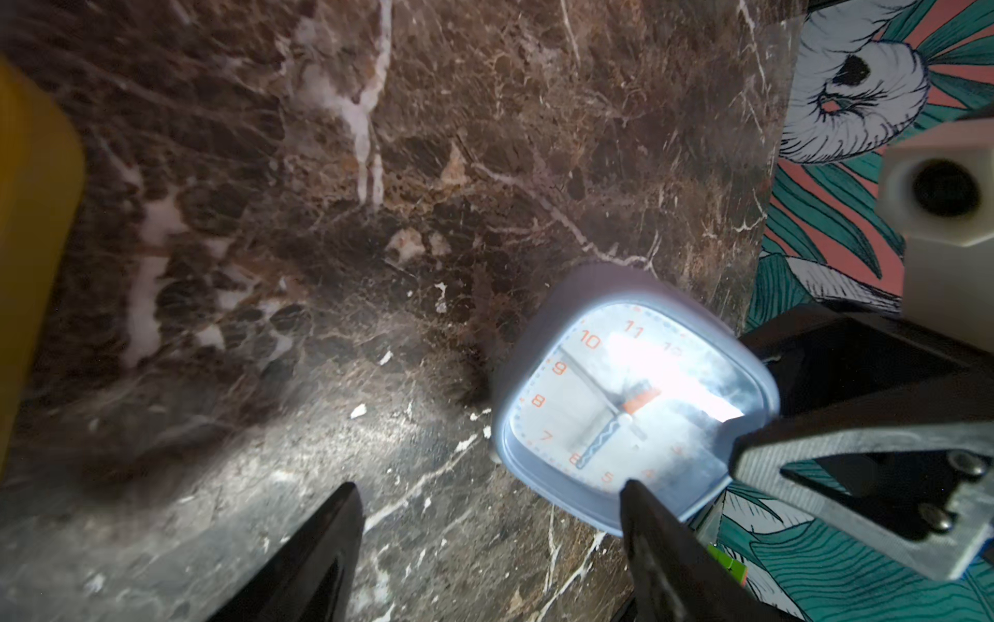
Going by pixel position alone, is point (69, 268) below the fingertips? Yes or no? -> no
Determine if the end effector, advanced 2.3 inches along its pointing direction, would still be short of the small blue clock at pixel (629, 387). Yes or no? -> no
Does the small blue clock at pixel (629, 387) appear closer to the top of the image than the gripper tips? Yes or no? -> yes
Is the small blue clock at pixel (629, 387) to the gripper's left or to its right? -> right
